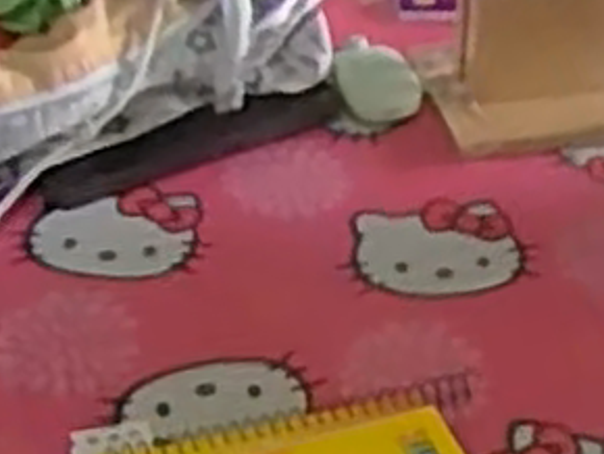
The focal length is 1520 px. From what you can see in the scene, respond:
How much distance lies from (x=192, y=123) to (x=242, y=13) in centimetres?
6.4

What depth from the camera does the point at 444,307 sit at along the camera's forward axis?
690mm

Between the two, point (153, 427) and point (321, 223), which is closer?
point (153, 427)

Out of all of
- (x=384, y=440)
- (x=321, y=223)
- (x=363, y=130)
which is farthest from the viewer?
(x=363, y=130)

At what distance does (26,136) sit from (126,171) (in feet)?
0.19

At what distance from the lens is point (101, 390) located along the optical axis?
64.5 cm

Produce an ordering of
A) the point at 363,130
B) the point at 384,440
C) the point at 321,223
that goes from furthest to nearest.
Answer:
the point at 363,130 > the point at 321,223 > the point at 384,440

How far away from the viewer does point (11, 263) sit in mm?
714

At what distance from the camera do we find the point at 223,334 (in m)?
0.67

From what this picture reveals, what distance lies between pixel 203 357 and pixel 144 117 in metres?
0.17

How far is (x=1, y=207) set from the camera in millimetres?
737

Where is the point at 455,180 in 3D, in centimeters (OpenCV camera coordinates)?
(7.7, -2.4, 76.2)

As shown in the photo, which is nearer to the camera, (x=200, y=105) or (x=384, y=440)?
(x=384, y=440)

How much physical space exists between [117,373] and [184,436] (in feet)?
0.18

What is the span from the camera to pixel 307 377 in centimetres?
64.5

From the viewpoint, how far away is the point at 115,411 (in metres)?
0.64

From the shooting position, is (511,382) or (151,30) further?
(151,30)

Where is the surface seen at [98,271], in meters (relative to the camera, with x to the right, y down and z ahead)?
(-0.094, 0.021, 0.715)

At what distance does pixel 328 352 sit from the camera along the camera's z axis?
2.163 ft

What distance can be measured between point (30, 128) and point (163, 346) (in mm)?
139

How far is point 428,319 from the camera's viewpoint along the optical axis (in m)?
0.68

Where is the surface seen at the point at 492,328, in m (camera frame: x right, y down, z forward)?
(0.085, 0.045, 0.674)

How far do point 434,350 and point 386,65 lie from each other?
0.21 m
